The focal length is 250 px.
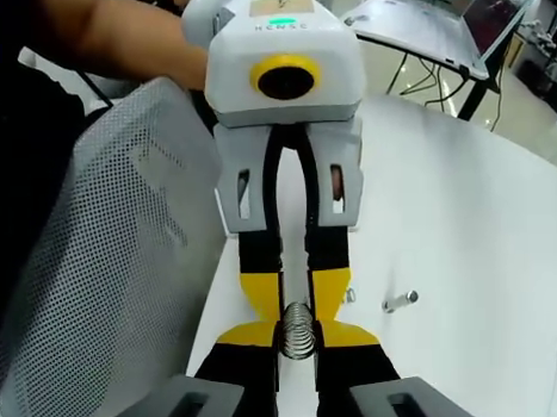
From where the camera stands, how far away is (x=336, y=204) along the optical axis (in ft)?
0.44

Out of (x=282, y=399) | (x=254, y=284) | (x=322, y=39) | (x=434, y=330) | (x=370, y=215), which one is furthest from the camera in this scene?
(x=370, y=215)

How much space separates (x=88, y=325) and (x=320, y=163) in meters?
0.22

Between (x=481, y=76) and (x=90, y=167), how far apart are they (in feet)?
1.55

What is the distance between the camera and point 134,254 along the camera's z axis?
0.646 feet

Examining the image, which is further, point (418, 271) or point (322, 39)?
point (418, 271)

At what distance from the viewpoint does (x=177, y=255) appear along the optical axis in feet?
0.80

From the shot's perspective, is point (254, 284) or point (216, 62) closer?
point (216, 62)

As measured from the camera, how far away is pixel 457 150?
0.35 metres

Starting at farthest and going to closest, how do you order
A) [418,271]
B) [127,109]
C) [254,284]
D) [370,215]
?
[370,215] → [418,271] → [127,109] → [254,284]

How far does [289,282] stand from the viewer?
0.837 ft

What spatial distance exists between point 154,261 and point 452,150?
46.5 centimetres

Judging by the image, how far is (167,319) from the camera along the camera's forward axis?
0.756ft

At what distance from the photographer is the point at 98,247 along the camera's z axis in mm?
164

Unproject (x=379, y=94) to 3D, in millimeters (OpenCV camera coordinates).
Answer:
(192, -221, 424)

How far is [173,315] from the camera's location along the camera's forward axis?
0.24 m

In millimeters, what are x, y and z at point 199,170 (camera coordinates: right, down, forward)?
(-84, -40, 259)

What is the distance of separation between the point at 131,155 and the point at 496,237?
0.46m

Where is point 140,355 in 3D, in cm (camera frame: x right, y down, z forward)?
(-13.9, 14.4, 19.2)

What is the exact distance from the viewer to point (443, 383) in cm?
18.4

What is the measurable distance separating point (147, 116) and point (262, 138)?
130mm

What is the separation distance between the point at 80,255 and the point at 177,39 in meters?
0.21

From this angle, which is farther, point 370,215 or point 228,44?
point 370,215
